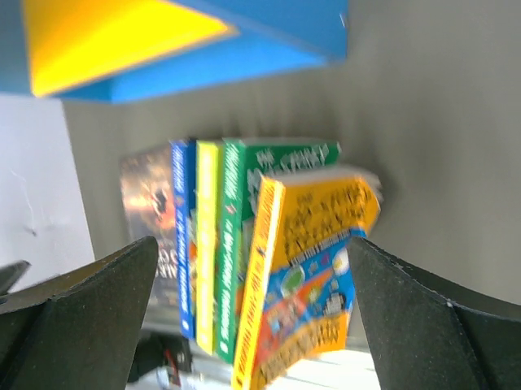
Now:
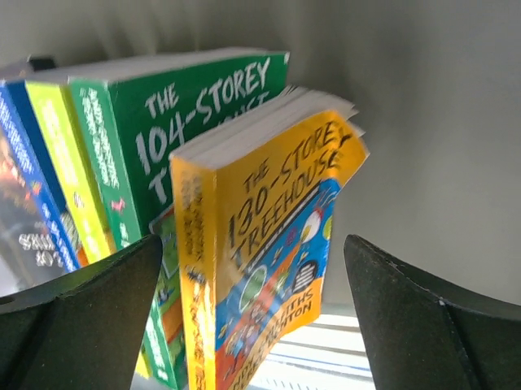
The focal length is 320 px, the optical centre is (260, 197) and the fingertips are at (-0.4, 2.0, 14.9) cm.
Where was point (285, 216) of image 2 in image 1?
[320, 238]
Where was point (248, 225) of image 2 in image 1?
[296, 228]
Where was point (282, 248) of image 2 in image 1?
[317, 263]
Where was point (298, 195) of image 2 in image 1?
[333, 228]
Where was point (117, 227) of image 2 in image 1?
[225, 224]
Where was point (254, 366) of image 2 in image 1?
[284, 363]
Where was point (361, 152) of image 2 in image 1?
[376, 208]
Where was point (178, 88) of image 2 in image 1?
[272, 152]
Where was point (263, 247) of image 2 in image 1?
[303, 251]
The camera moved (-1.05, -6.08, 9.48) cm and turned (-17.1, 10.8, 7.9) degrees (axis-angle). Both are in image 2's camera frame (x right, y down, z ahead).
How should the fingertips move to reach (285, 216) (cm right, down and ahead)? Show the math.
Same point in image 1: (320, 238)
Lens distortion: small
Corrected for the turn = (320, 238) rotated by (17.1, -10.8, -7.9) degrees = (257, 137)
Disparity in y = 137 − 216 = -79 px
Pixels from centre = 137 − 197 = -60 px
Depth = (focal length × move down − pixels from centre × move ahead) / disparity = (320 × (-6.08) − (-60) × 9.48) / (-79) = (-1945.6 − (-568.8)) / (-79) = -1376.8 / (-79) = 17.4 cm
Right of the camera = (x − centre x) × depth / focal length = (285 − 260) × 17.4 / 320 = 1.4 cm
Down from the camera = (y − centre y) × depth / focal length = (216 − 197) × 17.4 / 320 = 1.0 cm
Offset = (right, down, depth) − fingertips = (1.4, 1.0, 17.4) − (-0.4, 2.0, 14.9) = (1.8, -1.0, 2.5) cm
Is that point where the fingertips would close? no
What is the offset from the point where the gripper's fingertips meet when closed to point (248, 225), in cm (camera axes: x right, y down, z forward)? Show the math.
Same point in image 1: (296, 228)
Lens distortion: small
Corrected for the turn = (296, 228) rotated by (17.1, -10.8, -7.9) degrees = (233, 130)
Disparity in y = 130 − 225 = -95 px
Pixels from centre = 130 − 197 = -67 px
Depth = (focal length × move down − pixels from centre × move ahead) / disparity = (320 × (-6.08) − (-67) × 9.48) / (-95) = (-1945.6 − (-635.16)) / (-95) = -1310.44 / (-95) = 13.8 cm
Right of the camera = (x − centre x) × depth / focal length = (248 − 260) × 13.8 / 320 = -0.5 cm
Down from the camera = (y − centre y) × depth / focal length = (225 − 197) × 13.8 / 320 = 1.2 cm
Offset = (right, down, depth) − fingertips = (-0.5, 1.2, 13.8) − (-0.4, 2.0, 14.9) = (-0.1, -0.8, -1.1) cm
Is that point where the fingertips would close? maybe
